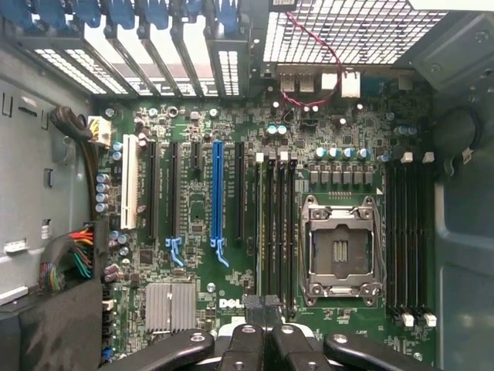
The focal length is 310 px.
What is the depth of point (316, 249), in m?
0.287
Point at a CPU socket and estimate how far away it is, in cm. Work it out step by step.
Position in the image: (340, 251)
Edge pixels: (340, 205), (340, 297)
Size in pixels = 297 − 205 = 92 px
Physical size ≈ 8.5 cm
Distance = focal length × physical size / size in pixels = 310 × 8.5 / 92 = 28.6 cm
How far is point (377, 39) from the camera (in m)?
0.221
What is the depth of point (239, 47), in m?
0.194
